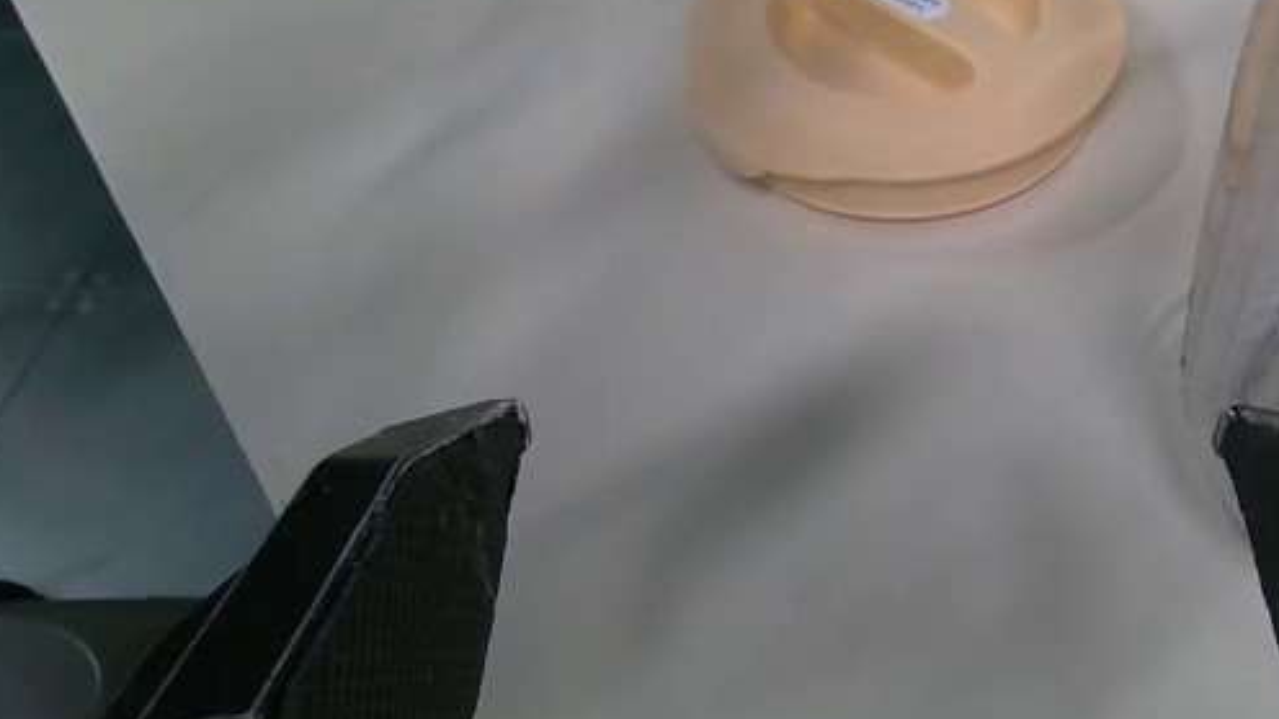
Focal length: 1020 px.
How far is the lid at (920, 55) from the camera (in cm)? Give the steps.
True size: about 12.4 cm
Endpoints: (692, 55), (1122, 55)
Size in pixels = 1122 - 692 = 430 px
Depth = focal length * true size / size in pixels = 1020 * 12.4 / 430 = 29.4 cm
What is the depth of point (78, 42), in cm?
36.5
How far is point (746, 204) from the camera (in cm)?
28.5
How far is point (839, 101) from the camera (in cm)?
28.1
